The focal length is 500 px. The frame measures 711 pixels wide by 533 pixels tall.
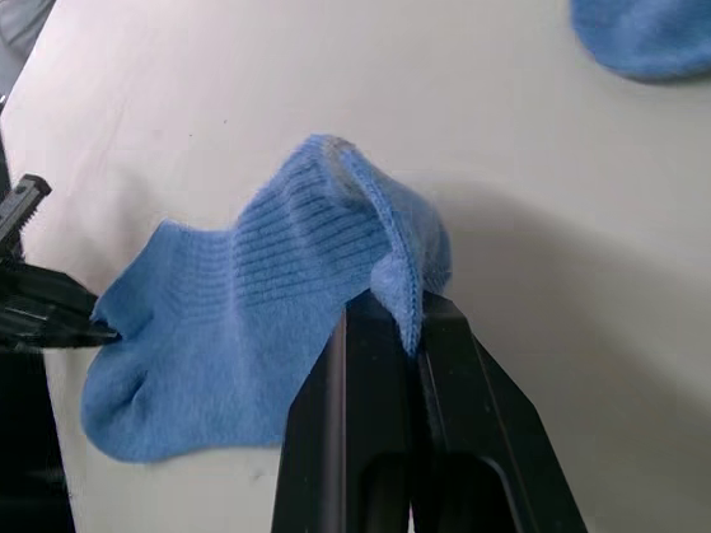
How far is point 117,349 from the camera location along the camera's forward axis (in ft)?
0.72

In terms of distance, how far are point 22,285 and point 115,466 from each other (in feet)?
0.31

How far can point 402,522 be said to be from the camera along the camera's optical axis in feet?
0.21

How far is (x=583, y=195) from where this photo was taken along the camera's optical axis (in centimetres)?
11.2

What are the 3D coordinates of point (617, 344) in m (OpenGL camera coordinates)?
(0.053, -0.016, -0.100)

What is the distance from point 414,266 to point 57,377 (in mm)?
281

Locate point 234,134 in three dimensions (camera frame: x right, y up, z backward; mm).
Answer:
(-54, 59, -221)

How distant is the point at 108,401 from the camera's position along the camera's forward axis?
7.93 inches

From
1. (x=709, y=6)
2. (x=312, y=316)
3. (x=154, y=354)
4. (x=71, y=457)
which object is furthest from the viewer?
(x=71, y=457)

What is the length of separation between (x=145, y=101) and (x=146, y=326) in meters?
0.17

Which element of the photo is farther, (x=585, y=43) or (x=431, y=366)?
(x=585, y=43)

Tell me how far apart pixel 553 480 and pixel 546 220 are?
0.230 ft

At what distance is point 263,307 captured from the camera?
14.4 centimetres

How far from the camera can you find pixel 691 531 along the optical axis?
0.282 ft

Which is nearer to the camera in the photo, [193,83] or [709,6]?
[709,6]

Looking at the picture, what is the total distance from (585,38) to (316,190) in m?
0.07

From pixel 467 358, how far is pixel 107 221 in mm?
285

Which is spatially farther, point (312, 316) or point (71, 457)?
point (71, 457)

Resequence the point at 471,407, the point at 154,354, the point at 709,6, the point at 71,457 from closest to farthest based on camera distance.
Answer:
the point at 471,407
the point at 709,6
the point at 154,354
the point at 71,457

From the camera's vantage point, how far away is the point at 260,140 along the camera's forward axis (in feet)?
0.68

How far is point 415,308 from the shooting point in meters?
0.07

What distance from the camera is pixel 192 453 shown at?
7.03 inches

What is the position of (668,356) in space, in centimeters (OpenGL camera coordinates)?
(5.9, -1.7, -9.4)
